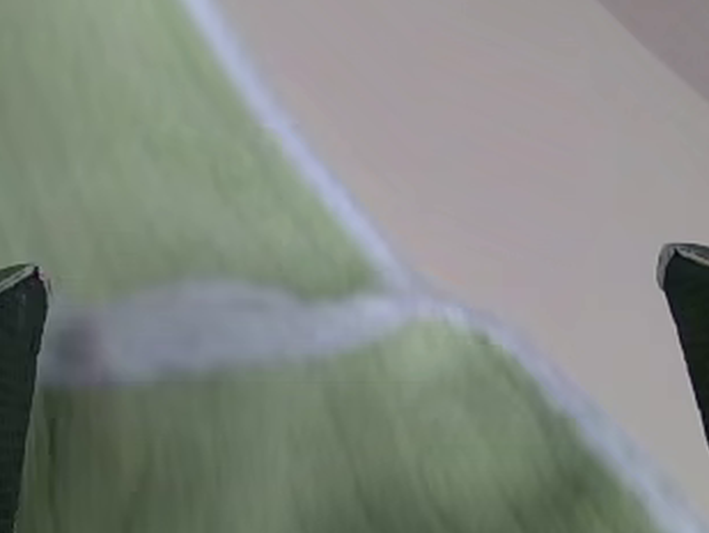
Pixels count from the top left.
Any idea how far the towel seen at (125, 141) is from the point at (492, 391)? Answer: About 9.2 cm apart.
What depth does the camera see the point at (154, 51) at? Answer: Around 20.9 cm.
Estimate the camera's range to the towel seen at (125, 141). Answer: Roughly 18.1 cm from the viewpoint.
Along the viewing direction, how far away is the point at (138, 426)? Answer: It's about 11.2 cm away.
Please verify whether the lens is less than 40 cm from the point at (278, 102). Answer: Yes.
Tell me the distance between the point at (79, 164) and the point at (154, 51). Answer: ~5.1 cm
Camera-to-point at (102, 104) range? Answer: Maybe 18.6 cm.
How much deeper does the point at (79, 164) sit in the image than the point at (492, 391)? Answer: 3.4 cm farther.
